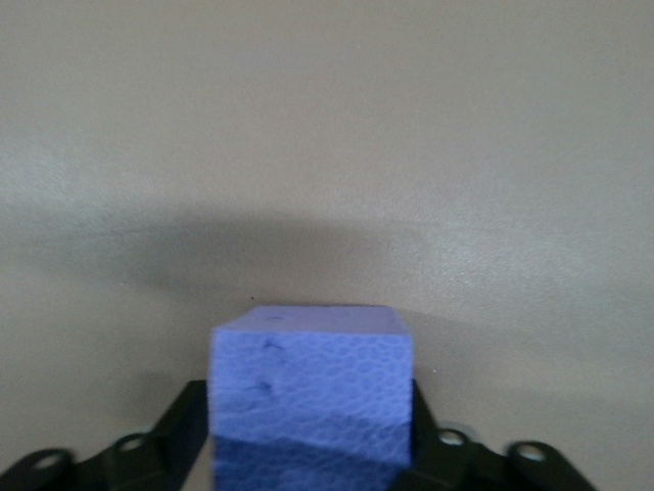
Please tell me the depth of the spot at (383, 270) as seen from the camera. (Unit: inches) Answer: 6.9 inches.
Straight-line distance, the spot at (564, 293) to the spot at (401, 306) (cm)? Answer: 7.1 centimetres.
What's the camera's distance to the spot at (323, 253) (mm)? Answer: 176 millimetres.
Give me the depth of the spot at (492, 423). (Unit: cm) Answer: 17.2 centimetres.
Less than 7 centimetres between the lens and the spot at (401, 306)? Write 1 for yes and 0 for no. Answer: 0
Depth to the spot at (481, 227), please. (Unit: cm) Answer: 17.3 centimetres.
